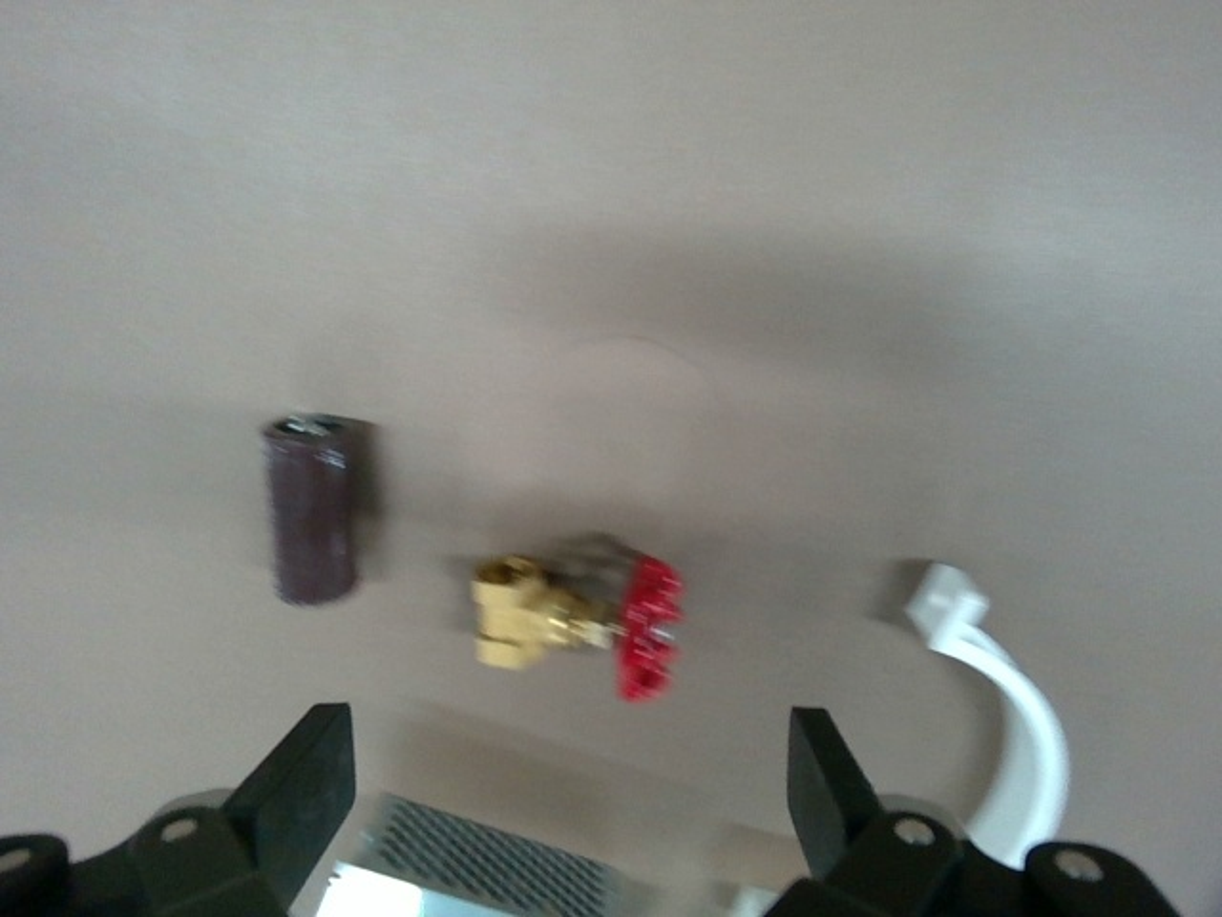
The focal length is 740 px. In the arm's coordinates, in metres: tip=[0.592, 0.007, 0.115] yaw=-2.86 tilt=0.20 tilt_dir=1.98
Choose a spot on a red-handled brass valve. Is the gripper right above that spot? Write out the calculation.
Red-handled brass valve: pixel (583, 618)
Spot straight below the gripper: (581, 540)
Error right in the picture ~ 0.000 m
Error up in the picture ~ -0.020 m
Picture right, in the arm's axes = (cos(yaw), sin(yaw)) = (cos(-2.86), sin(-2.86)) = (-0.961, -0.278)
Picture up, in the arm's axes = (-sin(yaw), cos(yaw)) = (0.278, -0.961)
Move = error right * picture right + error up * picture up = 0.000 * (-0.961, -0.278) + (-0.020) * (0.278, -0.961) = (-0.006, 0.019) m
New position = tip + move = (0.592, 0.007) + (-0.006, 0.019) = (0.586, 0.026) m
Length of the move = sqrt((-0.006)**2 + 0.019**2) = 0.01992 m
Lined up (within 0.02 m)? 0.01992 < 0.02, so yes
